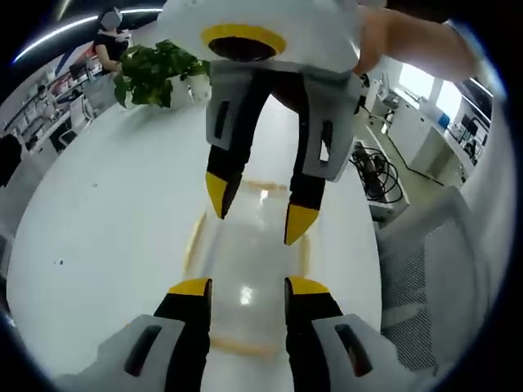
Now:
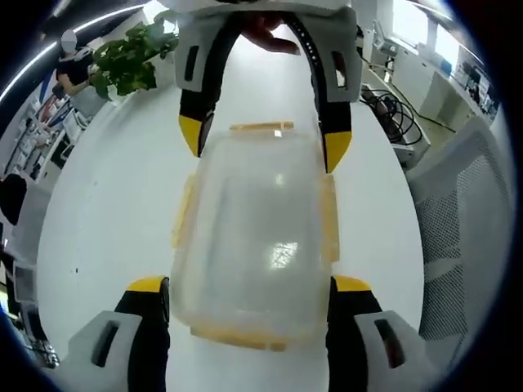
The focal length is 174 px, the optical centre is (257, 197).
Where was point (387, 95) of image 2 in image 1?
[378, 154]
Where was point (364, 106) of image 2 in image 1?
[352, 166]
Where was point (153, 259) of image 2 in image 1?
[147, 273]
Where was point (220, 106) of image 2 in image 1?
hidden
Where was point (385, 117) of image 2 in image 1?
[372, 175]
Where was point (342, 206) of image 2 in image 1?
[315, 256]
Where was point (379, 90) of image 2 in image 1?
[371, 148]
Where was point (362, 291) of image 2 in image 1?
on the gripper
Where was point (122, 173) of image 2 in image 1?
[126, 185]
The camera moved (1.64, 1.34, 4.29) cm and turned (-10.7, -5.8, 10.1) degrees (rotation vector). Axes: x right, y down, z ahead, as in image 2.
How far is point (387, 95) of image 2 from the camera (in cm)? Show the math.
Same point in image 1: (378, 154)
Lens distortion: too large to triangulate
Depth by eye ≈ 34.2 cm
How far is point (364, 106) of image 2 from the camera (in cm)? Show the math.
Same point in image 1: (352, 166)
Lens distortion: too large to triangulate
Depth by eye ≈ 25.6 cm
